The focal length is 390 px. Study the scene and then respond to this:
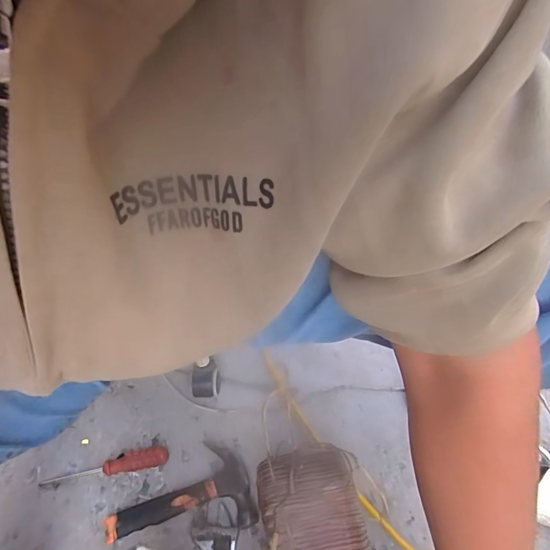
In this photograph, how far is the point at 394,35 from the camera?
13.5cm

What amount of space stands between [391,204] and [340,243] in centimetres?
3.9

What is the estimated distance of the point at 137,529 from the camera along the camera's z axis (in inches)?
21.21

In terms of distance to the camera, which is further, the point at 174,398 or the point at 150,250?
the point at 174,398

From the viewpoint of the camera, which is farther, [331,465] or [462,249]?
[331,465]

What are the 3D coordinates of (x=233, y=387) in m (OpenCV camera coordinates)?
(-0.072, 0.195, 0.682)

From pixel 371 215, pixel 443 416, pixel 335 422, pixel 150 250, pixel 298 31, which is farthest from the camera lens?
pixel 335 422

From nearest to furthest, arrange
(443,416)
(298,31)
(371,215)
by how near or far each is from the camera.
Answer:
(298,31)
(371,215)
(443,416)

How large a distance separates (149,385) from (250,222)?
0.59 meters

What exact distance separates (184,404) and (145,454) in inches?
3.97

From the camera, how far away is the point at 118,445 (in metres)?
0.63

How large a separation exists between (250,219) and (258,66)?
2.66 inches

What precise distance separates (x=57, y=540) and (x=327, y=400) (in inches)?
17.29

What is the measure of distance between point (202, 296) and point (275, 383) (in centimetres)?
50.2

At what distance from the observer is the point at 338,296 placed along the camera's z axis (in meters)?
0.24

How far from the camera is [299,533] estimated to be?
1.288ft

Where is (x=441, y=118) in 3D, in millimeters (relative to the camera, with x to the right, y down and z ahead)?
(69, -65, 162)

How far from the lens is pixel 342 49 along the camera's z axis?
145 millimetres

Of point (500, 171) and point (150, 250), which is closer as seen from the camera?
point (500, 171)

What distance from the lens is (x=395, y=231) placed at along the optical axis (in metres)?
0.18

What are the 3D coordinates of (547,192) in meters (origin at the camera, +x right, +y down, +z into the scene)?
(0.108, -0.033, 0.155)

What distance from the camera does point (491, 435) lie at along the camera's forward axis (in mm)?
226

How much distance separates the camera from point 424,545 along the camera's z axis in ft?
1.71
